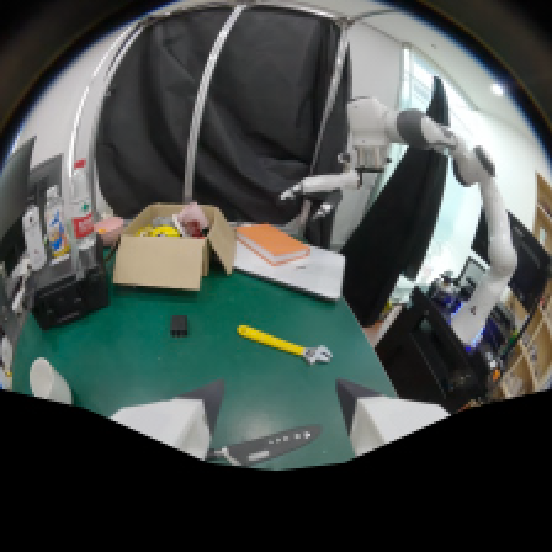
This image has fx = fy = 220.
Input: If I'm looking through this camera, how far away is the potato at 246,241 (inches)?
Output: not found
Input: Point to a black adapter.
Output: 181,326
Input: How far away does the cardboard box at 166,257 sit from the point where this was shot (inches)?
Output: about 18 inches
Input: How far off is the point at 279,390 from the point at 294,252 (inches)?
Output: about 17 inches
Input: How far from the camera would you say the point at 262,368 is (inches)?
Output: about 15 inches
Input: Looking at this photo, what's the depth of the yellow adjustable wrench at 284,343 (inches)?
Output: about 17 inches
